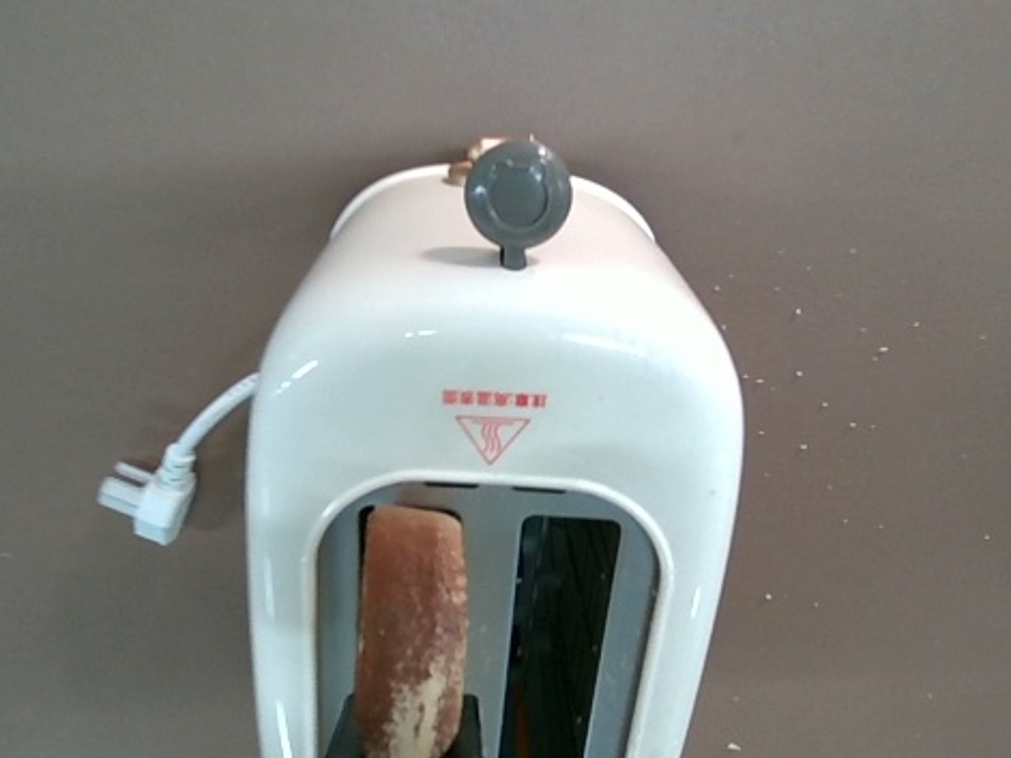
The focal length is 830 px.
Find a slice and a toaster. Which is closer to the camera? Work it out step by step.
Slice: at (411, 625), depth: about 14.7 cm
Toaster: at (499, 387), depth: about 19.0 cm
Depths: 14.7 < 19.0
Closer to the camera: slice
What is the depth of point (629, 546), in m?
0.212
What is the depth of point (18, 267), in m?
0.347
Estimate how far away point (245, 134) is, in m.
0.323
